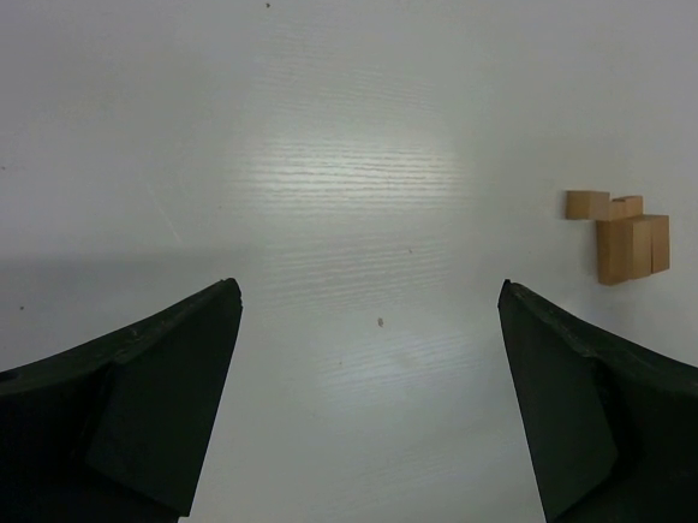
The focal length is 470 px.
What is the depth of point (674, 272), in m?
0.488
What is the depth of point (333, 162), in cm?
30.9
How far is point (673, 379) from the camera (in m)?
0.072
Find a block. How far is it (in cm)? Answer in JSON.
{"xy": [585, 204], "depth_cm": 39.3}
